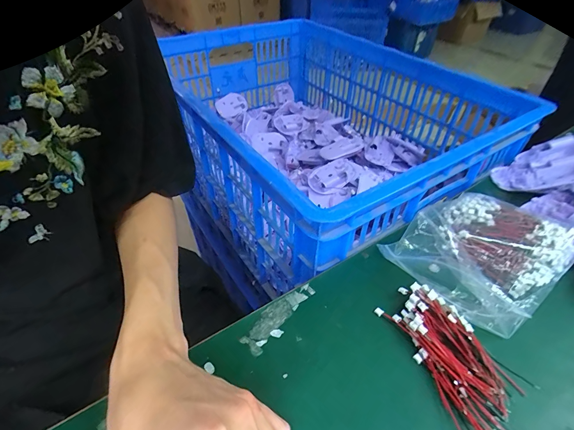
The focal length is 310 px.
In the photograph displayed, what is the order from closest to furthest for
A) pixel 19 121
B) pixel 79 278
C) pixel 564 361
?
pixel 19 121, pixel 564 361, pixel 79 278

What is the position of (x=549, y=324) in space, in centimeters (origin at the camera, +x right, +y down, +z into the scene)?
(23.3, 9.8, 27.2)

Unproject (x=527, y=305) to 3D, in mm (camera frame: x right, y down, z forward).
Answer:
(223, 83, 283)

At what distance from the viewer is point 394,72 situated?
25.58 inches

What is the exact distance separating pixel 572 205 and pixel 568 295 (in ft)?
0.39

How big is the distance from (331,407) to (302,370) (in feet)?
0.12

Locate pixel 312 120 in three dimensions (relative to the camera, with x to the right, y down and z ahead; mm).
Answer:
(63, -237, 764)

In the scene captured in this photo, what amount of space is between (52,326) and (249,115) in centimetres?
59.5

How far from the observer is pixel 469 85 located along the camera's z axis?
524 millimetres

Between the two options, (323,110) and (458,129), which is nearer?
(458,129)

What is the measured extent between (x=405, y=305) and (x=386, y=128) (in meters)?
0.53

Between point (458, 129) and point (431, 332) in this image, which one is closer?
point (431, 332)

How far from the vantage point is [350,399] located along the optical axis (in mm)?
241

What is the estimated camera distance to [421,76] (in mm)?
579

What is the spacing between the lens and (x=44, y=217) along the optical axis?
0.26m

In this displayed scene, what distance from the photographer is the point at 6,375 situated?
0.28 metres

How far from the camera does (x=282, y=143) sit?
740mm

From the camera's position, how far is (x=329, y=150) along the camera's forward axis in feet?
2.10

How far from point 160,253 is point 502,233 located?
1.156ft

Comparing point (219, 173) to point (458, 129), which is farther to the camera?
point (458, 129)

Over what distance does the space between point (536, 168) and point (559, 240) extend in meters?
0.15

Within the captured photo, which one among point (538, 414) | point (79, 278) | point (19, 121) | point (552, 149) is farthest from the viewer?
point (552, 149)

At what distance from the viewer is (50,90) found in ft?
0.69
